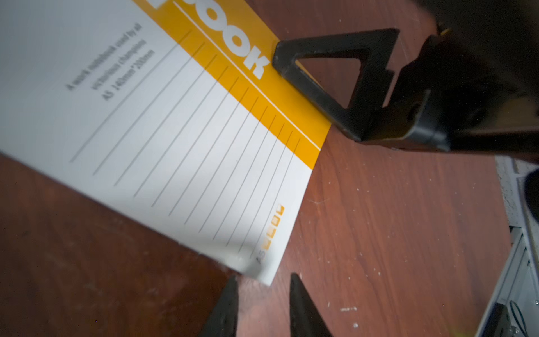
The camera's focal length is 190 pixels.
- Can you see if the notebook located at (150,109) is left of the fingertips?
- yes
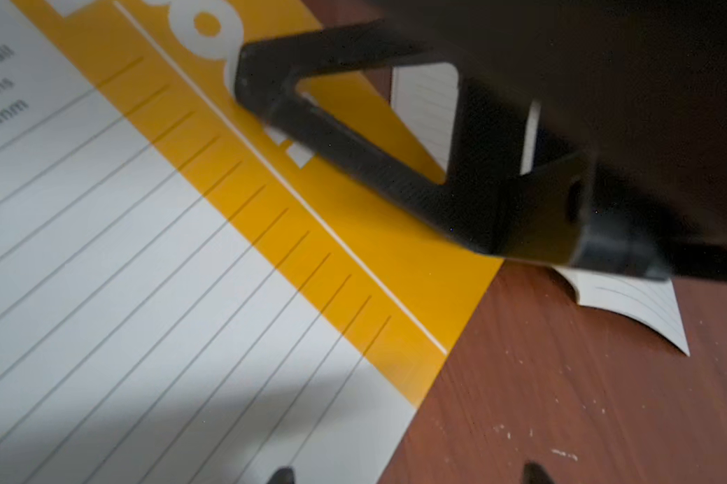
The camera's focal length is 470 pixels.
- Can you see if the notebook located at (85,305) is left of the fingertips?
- yes
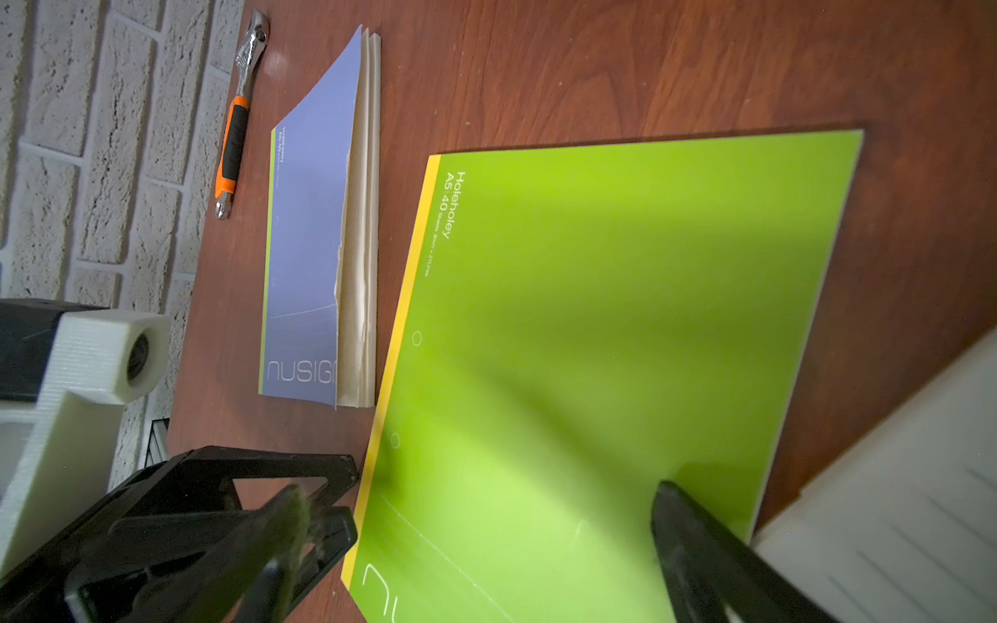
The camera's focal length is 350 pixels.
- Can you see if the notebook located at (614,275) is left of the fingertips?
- no
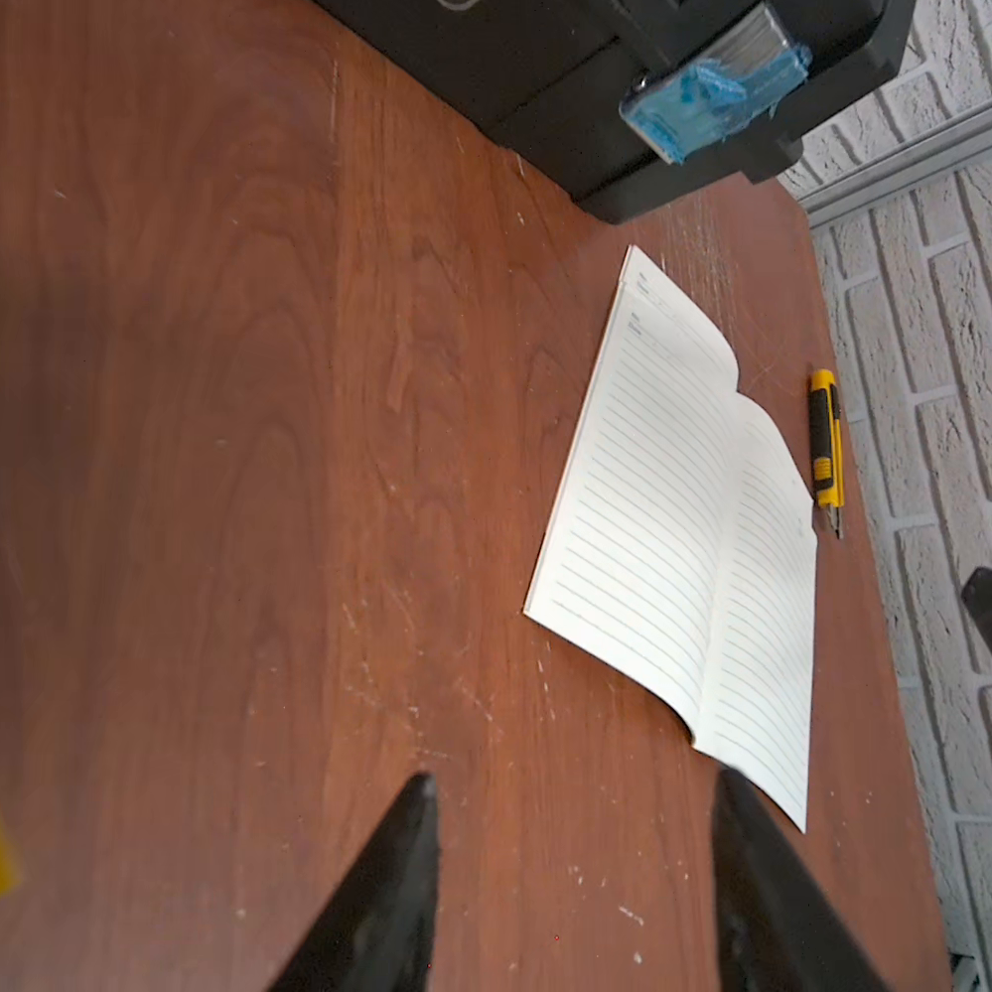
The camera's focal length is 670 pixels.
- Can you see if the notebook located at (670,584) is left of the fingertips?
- no
